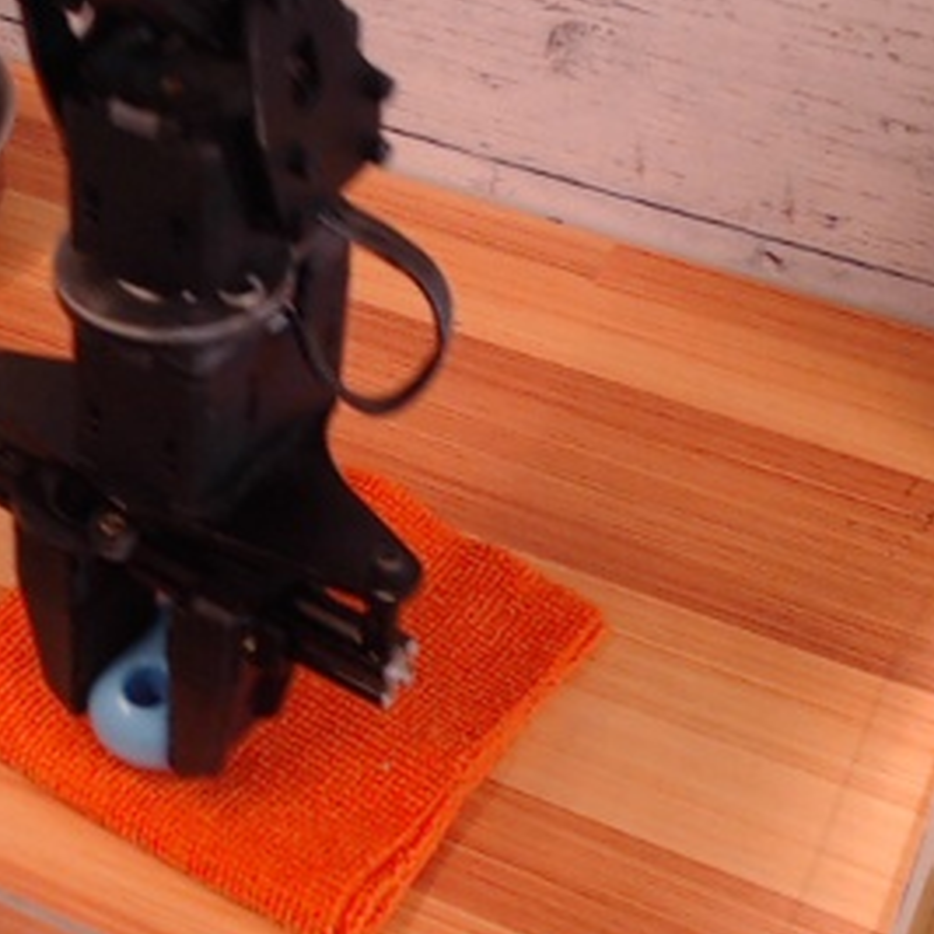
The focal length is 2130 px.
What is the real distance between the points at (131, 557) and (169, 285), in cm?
7.4
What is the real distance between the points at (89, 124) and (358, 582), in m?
0.090
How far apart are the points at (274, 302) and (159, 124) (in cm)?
3.9
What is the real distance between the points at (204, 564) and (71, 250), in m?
0.070
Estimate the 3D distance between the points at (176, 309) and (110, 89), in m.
0.037
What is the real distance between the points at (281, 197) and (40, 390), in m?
0.085
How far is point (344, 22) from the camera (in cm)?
32.2
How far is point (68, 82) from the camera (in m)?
0.327
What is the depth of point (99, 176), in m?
0.333
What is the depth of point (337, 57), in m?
0.325
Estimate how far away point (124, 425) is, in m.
0.365
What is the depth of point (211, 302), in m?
0.338
